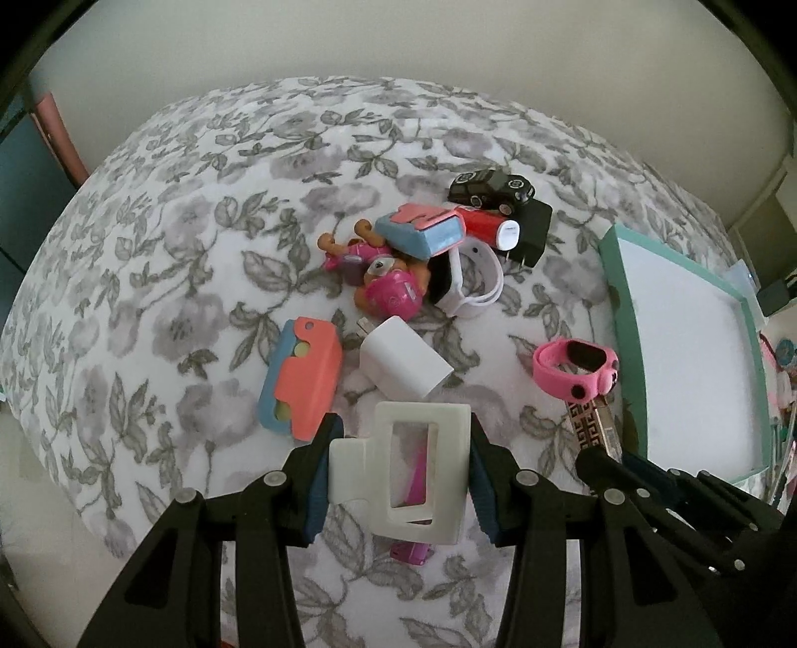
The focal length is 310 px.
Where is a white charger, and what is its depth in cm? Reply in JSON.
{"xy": [399, 363], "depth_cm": 14.8}
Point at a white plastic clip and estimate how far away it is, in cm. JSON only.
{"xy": [358, 462], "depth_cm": 9.6}
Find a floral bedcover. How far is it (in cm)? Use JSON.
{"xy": [156, 298], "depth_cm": 20.3}
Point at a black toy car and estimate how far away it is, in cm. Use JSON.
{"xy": [491, 187], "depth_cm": 20.0}
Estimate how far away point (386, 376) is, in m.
0.153
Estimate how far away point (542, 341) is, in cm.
20.0
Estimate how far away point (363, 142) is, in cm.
26.5
